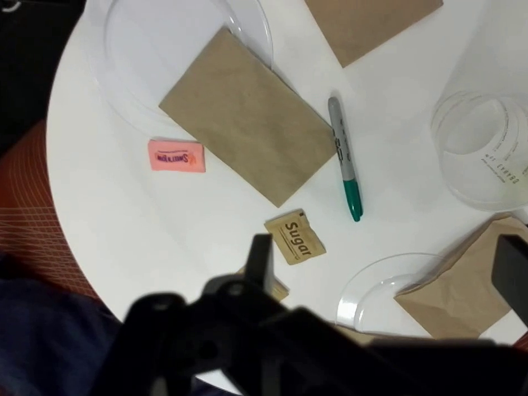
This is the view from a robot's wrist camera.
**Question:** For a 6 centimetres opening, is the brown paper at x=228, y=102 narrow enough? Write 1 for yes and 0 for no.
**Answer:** 0

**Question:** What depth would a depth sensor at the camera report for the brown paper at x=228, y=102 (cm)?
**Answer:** 40.5 centimetres, roughly.

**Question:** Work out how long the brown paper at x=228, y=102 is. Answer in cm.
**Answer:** Looks like 16.1 centimetres.

